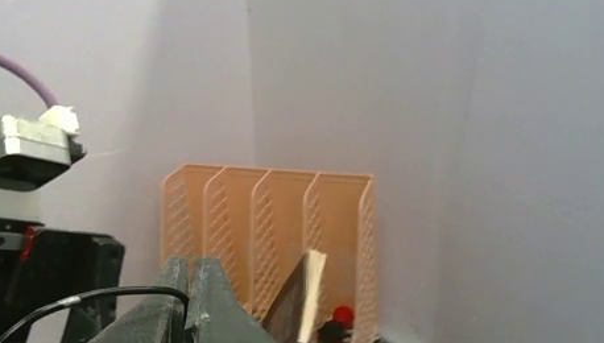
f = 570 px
what is distance of pixel (81, 285) to the camera
Tell me briefly.
Answer: Depth: 32.6 centimeters.
what is distance of pixel (449, 215) to the camera
Tell me briefly.
Answer: Depth: 85.3 centimeters.
what is distance of pixel (115, 338) to the camera
Tell me briefly.
Answer: Depth: 8.6 centimeters.
what is distance of pixel (351, 123) to the camera
Tell me briefly.
Answer: Depth: 93.6 centimeters.
what is distance of pixel (12, 143) to the camera
Tell me briefly.
Answer: Depth: 26.4 centimeters.
